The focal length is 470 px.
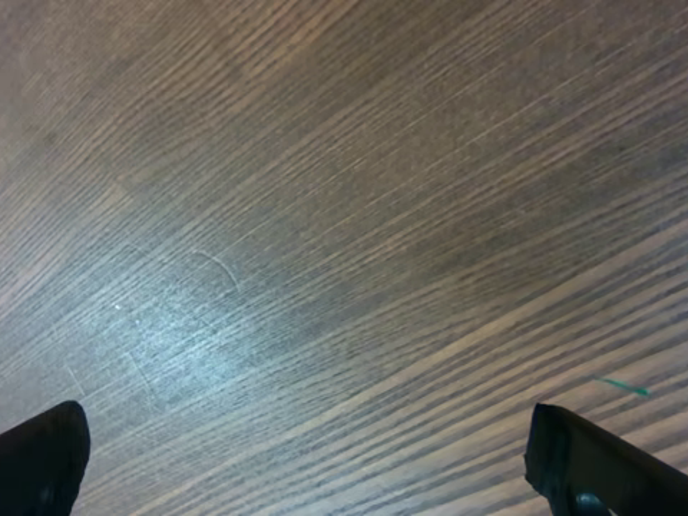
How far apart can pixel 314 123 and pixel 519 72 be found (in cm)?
7.2

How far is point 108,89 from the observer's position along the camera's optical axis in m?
0.201

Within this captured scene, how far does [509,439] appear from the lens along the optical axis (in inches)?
6.50

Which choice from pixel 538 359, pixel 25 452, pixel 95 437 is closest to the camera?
pixel 25 452

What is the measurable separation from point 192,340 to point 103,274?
0.055 meters

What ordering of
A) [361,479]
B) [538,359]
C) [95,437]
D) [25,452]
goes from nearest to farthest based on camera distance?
[25,452], [538,359], [361,479], [95,437]

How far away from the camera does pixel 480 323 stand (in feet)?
0.540

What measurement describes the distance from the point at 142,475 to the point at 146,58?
19.0cm

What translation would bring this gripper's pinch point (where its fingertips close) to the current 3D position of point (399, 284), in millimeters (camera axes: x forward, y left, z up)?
(77, -26, 25)

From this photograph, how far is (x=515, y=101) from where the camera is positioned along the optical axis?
0.156 metres

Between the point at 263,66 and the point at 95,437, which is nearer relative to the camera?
the point at 263,66

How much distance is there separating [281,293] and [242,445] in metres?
0.069

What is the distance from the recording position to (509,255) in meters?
0.160

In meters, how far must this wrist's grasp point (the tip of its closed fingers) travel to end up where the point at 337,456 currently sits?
0.099

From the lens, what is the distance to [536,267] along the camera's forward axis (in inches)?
6.23

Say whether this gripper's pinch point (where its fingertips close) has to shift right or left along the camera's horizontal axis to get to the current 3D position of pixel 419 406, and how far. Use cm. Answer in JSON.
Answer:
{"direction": "right", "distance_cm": 3.4}

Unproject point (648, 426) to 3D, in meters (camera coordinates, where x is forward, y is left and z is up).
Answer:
(0.153, -0.097, -0.054)

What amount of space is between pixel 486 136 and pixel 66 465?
14.8 cm

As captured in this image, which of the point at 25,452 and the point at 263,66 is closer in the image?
the point at 25,452

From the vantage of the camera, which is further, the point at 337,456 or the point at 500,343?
the point at 337,456

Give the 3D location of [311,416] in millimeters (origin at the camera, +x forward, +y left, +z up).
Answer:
(185, 13, -63)

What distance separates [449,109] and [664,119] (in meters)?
0.063

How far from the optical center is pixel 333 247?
177 millimetres

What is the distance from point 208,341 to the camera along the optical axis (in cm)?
19.6

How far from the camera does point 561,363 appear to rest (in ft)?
0.520

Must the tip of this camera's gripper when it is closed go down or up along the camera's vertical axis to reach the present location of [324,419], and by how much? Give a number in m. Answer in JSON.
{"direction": "down", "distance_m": 0.029}

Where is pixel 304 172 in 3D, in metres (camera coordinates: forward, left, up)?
(0.178, 0.015, 0.033)
